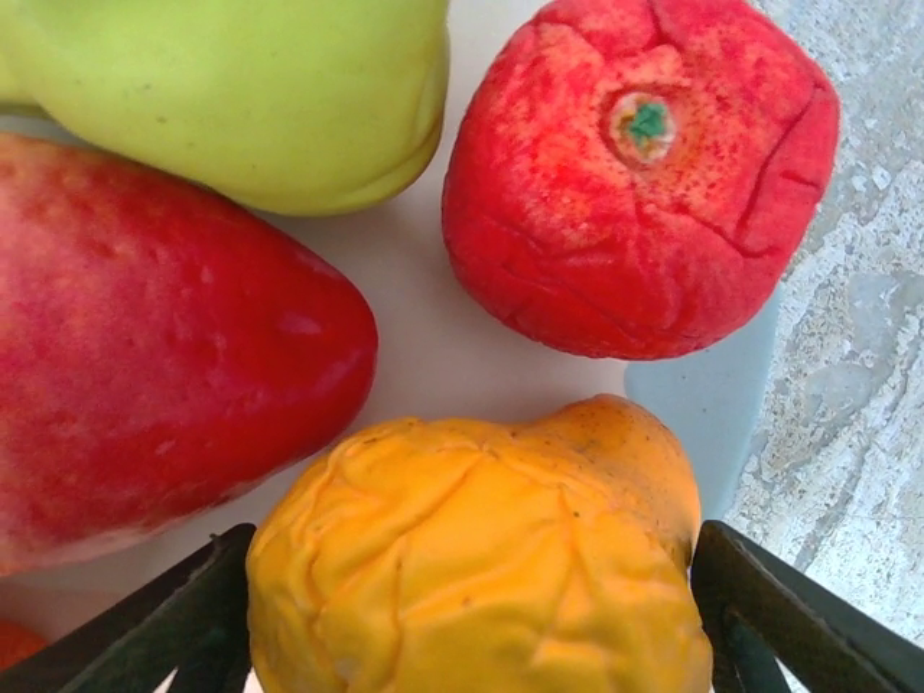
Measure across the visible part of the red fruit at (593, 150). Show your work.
Real span ≈ 4.9 cm
Edge pixels: (473, 98), (801, 241)
Span in pixels = √((801 - 473)² + (241 - 98)²) = 358 px
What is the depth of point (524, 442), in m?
0.086
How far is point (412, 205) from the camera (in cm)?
12.2
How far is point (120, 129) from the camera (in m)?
0.064
